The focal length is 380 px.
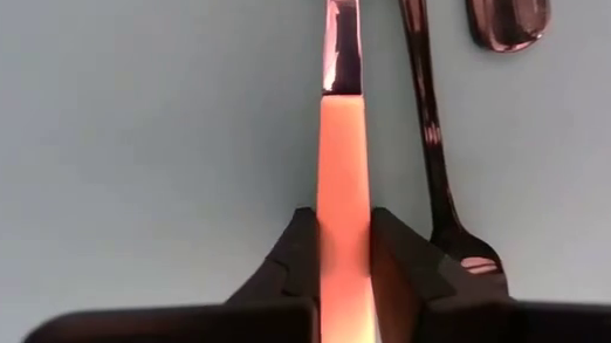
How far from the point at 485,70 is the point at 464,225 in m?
0.04

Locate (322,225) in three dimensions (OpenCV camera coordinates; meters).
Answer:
(0.004, 0.014, 0.099)

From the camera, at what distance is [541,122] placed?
0.11 metres

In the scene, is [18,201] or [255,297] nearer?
[255,297]

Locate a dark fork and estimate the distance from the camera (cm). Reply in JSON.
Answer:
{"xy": [425, 123], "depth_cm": 10.1}

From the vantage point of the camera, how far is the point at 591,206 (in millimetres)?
118

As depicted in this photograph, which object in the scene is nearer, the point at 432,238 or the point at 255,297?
the point at 255,297

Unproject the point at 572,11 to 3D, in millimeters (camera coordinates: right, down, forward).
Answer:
(68, -41, 97)

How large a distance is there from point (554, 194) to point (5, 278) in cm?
16.4

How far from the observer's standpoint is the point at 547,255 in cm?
12.3

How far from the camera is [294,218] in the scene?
0.10 meters

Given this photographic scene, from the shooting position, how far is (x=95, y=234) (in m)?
0.11

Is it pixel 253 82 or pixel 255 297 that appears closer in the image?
pixel 255 297

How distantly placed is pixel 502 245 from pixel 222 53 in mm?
101

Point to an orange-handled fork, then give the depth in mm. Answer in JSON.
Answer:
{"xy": [344, 193], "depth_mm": 97}

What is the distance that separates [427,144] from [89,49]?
89 millimetres

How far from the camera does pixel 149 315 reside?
3.6 centimetres

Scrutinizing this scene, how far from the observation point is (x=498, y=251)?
0.394 ft

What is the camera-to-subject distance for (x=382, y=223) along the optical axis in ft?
0.31
